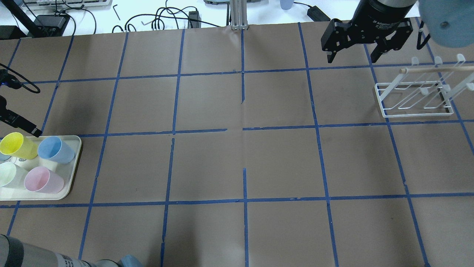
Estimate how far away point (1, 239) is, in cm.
33.2
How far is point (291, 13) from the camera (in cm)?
120.1
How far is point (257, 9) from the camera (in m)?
1.224
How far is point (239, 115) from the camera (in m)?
0.906
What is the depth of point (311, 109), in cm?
90.1
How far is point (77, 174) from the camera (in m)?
0.850
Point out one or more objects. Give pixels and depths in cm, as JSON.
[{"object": "black power adapter", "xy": [314, 13], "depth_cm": 116.4}]
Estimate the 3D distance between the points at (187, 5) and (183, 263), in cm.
112.7
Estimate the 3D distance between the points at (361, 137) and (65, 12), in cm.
146.8
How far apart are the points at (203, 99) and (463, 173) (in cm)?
85.7
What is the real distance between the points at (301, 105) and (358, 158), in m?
0.252
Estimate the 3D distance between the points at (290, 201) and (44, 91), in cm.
99.8
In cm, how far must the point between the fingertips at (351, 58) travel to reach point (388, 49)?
7.1
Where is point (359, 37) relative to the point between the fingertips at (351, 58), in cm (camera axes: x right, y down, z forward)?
-2.4, -1.2, -8.7
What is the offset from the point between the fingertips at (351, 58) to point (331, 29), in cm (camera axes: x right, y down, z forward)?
-7.2, -2.8, -8.5
